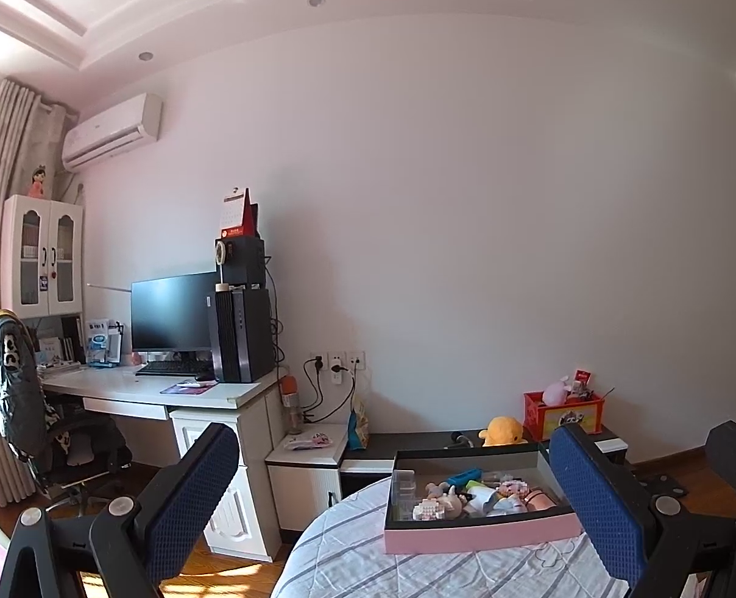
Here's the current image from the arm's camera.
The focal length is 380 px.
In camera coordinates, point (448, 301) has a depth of 1.7 meters.
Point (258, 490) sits 1.3 meters from the camera.
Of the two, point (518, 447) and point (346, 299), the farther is point (346, 299).
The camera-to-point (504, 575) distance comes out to 0.4 meters.
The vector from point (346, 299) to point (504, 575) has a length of 1.4 meters.
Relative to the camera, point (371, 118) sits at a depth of 1.7 meters.
